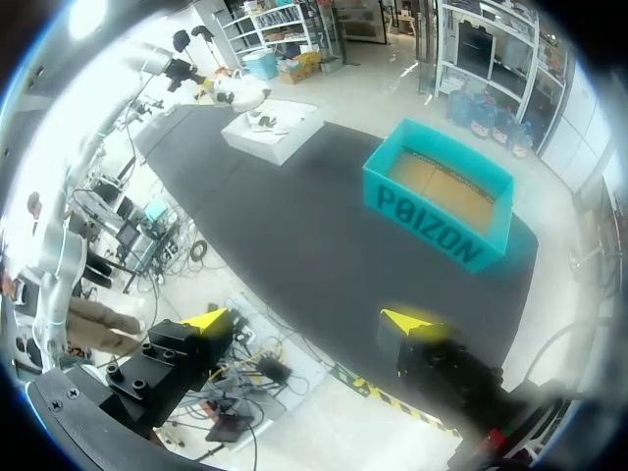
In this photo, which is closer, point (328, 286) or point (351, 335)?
point (351, 335)

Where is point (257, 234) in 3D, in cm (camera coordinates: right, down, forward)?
(-15.9, -1.2, 64.8)

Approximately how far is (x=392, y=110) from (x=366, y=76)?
1.124 m

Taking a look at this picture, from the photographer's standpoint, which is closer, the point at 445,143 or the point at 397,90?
the point at 445,143

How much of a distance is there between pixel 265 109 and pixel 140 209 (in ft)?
6.881

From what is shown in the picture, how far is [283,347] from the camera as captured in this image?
108.1cm

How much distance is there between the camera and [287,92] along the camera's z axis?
8.362 feet

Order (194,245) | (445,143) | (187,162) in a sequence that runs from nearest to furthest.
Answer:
(445,143), (187,162), (194,245)

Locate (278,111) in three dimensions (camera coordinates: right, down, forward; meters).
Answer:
(-0.132, -0.568, 0.800)

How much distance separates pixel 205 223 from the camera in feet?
2.395

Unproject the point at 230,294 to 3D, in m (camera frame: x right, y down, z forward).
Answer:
(-0.571, 0.420, 1.415)

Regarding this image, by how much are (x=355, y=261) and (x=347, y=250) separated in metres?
0.038

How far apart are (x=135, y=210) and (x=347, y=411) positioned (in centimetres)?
278.6

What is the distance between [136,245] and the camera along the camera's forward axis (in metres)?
1.512

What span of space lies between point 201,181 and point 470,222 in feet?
3.535

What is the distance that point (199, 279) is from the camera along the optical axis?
5.051ft

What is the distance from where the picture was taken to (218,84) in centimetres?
49.9

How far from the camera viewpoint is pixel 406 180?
1.954ft

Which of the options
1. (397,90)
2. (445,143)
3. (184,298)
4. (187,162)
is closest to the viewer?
(445,143)

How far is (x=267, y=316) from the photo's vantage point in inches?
47.44

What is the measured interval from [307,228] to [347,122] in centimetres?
186.5

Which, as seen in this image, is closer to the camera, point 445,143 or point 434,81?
point 445,143

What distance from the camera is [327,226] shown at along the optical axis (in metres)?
0.603
